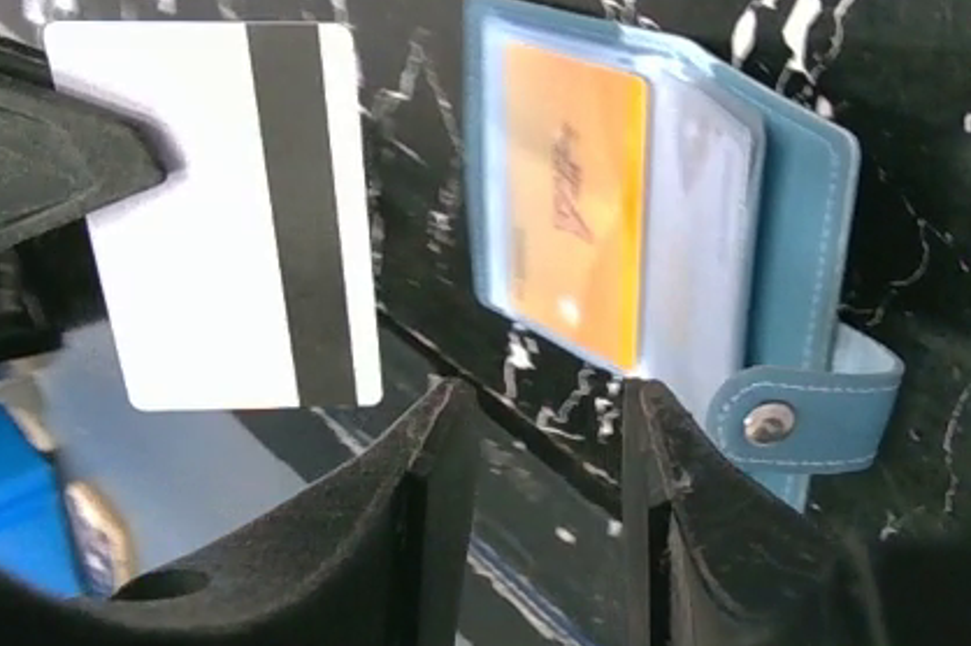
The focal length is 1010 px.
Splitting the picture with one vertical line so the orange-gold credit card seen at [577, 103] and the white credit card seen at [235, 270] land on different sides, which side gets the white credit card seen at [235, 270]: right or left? left
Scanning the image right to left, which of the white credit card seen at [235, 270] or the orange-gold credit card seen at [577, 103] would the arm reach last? the white credit card
